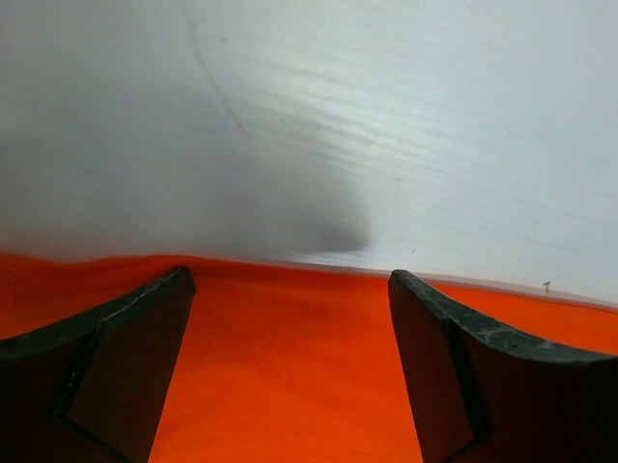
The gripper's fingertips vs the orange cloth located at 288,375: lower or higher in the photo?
higher
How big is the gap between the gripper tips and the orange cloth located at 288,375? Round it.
2 in
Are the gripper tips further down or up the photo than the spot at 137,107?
down
